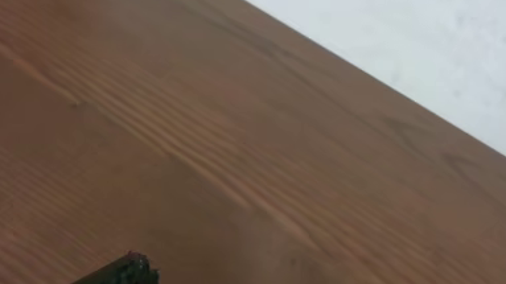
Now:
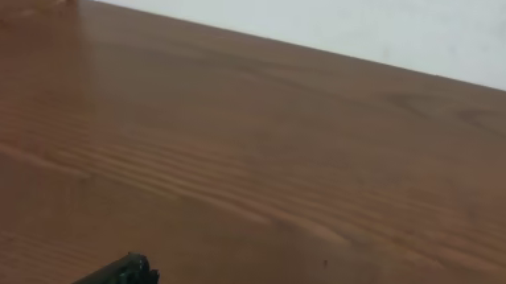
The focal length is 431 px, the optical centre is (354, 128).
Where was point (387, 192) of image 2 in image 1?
[365, 211]
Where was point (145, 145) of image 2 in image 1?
[144, 91]
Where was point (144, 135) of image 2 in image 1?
[145, 80]
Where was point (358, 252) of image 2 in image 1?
[325, 262]
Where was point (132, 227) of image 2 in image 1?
[112, 169]
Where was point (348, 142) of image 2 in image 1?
[339, 150]
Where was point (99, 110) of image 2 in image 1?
[107, 40]
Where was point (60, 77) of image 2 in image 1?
out of view
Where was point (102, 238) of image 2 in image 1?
[79, 170]
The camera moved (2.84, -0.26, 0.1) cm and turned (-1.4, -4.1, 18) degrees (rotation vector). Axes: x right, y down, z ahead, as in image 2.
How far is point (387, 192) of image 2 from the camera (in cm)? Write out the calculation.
Same point in image 1: (365, 211)
Lens distortion: small
Without the rotation = (365, 211) rotated by (1.4, 4.1, -18) degrees = (419, 189)
Parallax in x = 419 − 387 = 32 px
Pixels from centre = 419 − 354 = 65 px
Depth = (focal length × move right − pixels from centre × move ahead) ÷ parallax = (431 × 2.84 − 65 × 0.1) ÷ 32 = (1224.04 − 6.5) ÷ 32 = 1217.54 ÷ 32 = 38.0 cm
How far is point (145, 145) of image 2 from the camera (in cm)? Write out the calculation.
Same point in image 1: (144, 91)
Lens distortion: small
Without the rotation = (144, 91) rotated by (1.4, 4.1, -18) degrees = (178, 142)
Parallax in x = 178 − 145 = 33 px
Pixels from centre = 178 − 354 = -176 px
Depth = (focal length × move right − pixels from centre × move ahead) ÷ parallax = (431 × 2.84 − (-176) × 0.1) ÷ 33 = (1224.04 − (-17.6)) ÷ 33 = 1241.64 ÷ 33 = 37.6 cm
